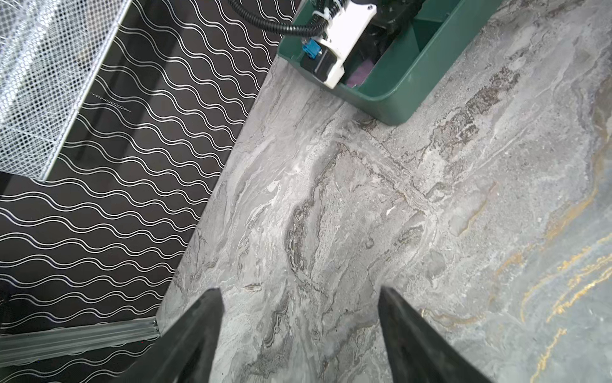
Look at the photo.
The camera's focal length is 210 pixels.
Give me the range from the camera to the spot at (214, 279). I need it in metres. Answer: 0.490 metres
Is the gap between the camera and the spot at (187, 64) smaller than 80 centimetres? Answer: yes
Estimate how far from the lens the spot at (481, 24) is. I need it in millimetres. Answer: 278 millimetres
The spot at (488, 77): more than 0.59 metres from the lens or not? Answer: no
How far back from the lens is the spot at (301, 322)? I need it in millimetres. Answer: 324 millimetres
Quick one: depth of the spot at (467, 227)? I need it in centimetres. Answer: 23.5 centimetres
